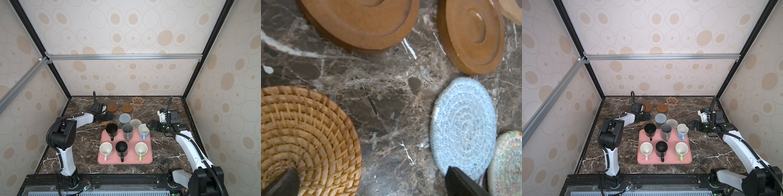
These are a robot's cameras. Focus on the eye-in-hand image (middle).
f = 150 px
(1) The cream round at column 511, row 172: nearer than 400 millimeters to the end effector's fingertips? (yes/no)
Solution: yes
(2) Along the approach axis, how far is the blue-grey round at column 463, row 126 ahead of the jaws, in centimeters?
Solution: about 6.7 centimeters
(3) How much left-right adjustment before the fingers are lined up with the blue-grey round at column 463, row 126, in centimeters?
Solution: 10.1 centimeters right
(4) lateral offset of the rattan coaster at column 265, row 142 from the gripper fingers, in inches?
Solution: 2.5 inches left
